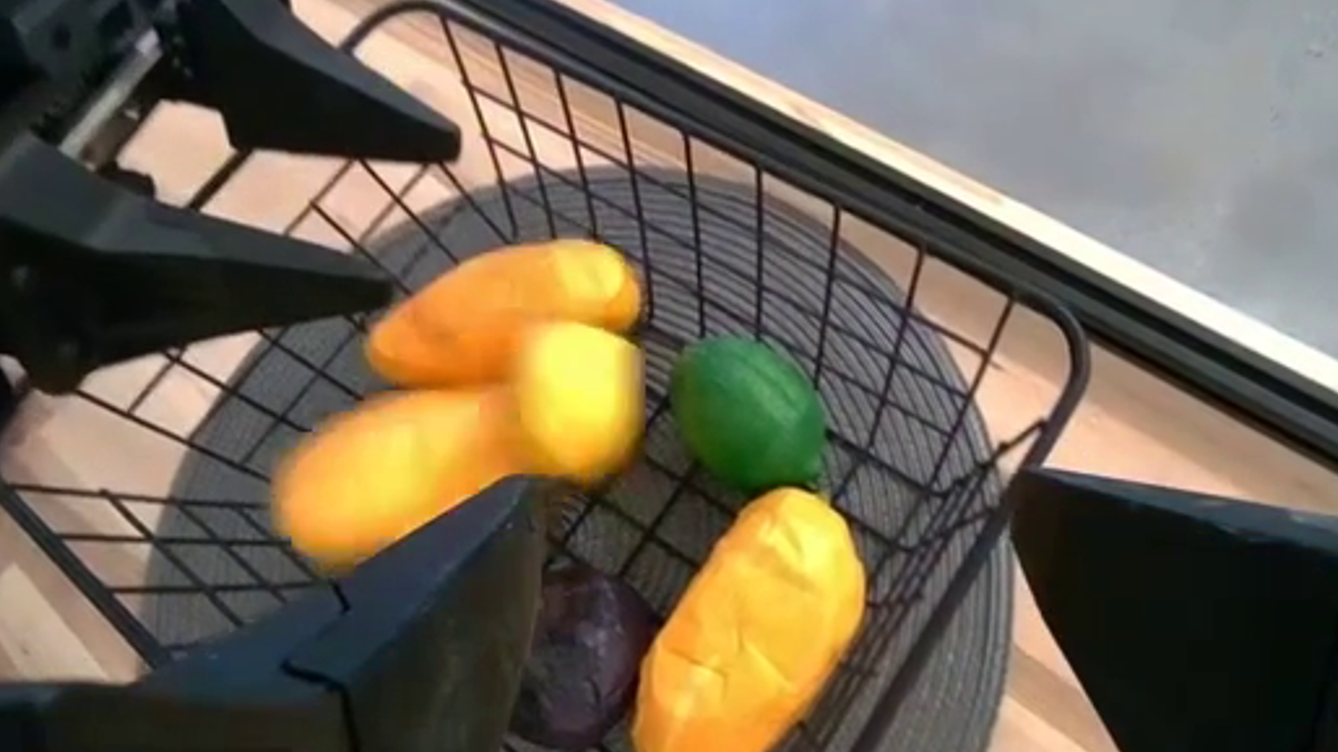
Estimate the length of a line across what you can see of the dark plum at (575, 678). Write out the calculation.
True size: about 5.8 cm
Endpoints: (553, 747), (609, 576)
Size in pixels = sqrt((609 - 553)^2 + (747 - 576)^2) = 180 px
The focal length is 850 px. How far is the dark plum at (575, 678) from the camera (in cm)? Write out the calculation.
Depth = focal length * true size / size in pixels = 850 * 5.8 / 180 = 27.4 cm
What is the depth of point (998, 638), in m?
0.319
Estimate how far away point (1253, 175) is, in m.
1.310
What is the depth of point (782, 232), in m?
0.402
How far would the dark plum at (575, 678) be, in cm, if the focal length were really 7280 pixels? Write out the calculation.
Depth = focal length * true size / size in pixels = 7280 * 5.8 / 180 = 234.6 cm
